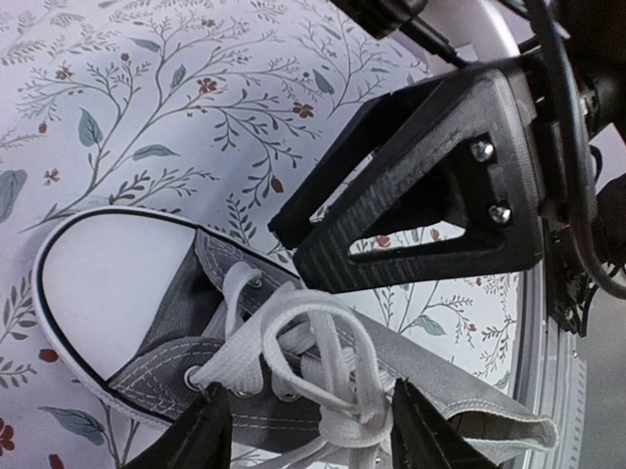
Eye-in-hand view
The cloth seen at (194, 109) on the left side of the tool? yes
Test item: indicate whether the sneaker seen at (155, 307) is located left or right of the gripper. left
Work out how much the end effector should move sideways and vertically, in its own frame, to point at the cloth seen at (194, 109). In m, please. left: 0.08, up: 0.07
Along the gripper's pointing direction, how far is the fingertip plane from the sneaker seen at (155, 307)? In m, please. 0.02
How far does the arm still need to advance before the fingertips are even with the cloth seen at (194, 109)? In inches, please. 6
